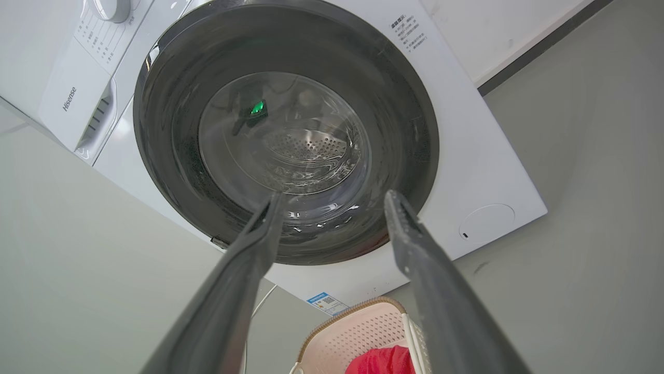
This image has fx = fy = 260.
### depth of the surface at 469,223
A: 28.0 cm
B: 98.3 cm
C: 15.0 cm
D: 52.5 cm
D

### If I'm looking through this camera, how far away is the surface at 363,181?
A: 11.2 cm
B: 22.7 cm
C: 5.5 cm
D: 46.1 cm
D

### Depth of the basket @ 358,328 from the viewer?
A: 58.7 cm
B: 150.2 cm
C: 93.9 cm
A

